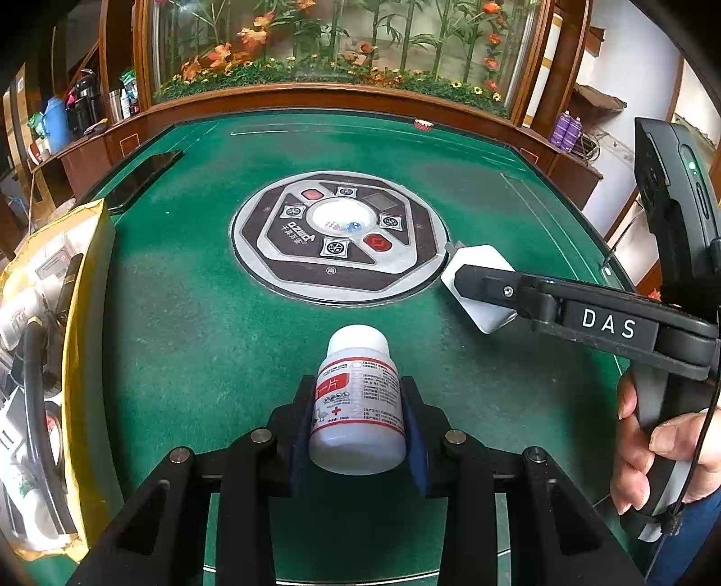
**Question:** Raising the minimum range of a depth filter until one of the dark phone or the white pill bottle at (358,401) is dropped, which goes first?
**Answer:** the white pill bottle

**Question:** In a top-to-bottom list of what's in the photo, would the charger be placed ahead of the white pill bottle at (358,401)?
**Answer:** yes

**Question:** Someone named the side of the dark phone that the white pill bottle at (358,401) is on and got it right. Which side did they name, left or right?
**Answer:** right

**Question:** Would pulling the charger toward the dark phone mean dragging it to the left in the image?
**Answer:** yes

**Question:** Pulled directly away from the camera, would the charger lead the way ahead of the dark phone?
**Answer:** no

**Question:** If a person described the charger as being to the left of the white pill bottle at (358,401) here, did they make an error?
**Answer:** yes

